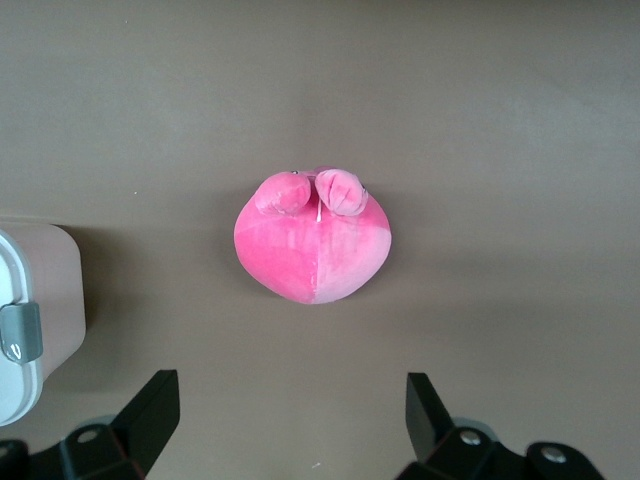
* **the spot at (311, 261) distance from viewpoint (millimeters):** 412
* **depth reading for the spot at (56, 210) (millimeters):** 544
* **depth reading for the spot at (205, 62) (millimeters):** 511
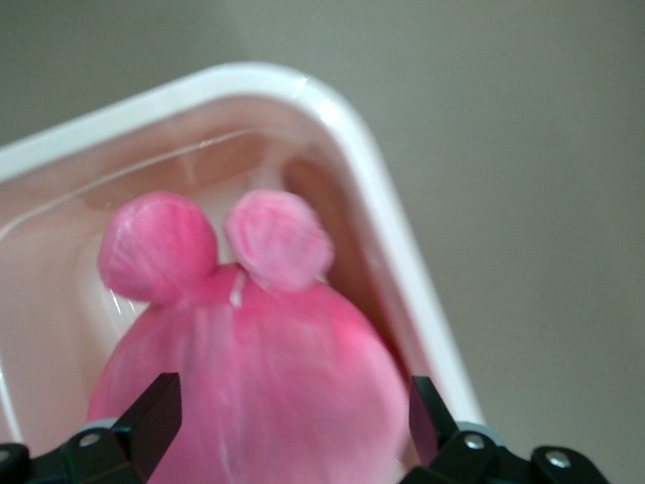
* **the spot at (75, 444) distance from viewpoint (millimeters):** 103
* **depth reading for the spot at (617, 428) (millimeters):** 345
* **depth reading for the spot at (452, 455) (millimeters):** 100
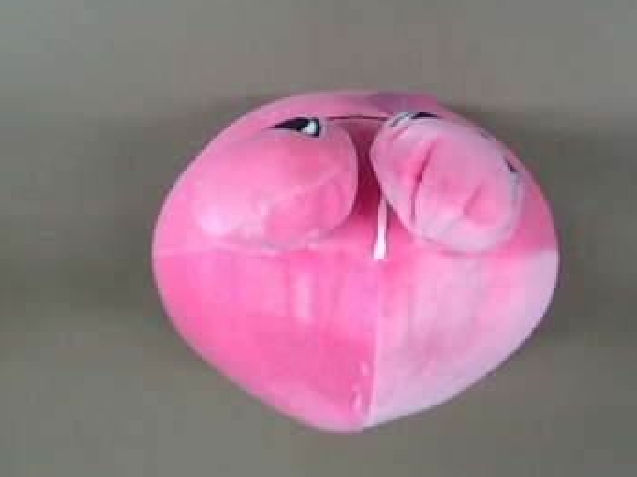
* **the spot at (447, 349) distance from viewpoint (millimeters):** 291
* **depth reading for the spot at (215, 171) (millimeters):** 230
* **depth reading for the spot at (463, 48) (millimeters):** 373
